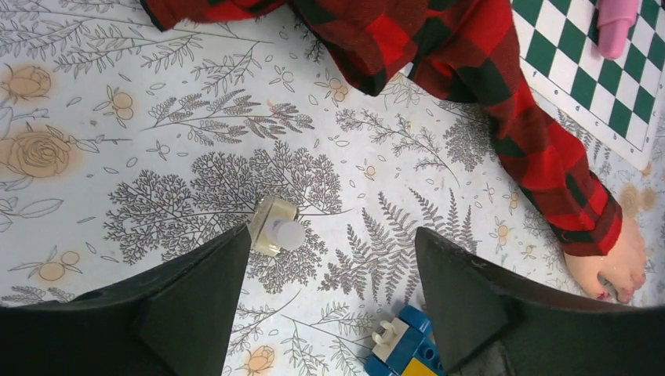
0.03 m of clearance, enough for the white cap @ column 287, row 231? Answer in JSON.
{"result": true}
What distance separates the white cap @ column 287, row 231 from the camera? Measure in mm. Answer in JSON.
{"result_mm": 178}
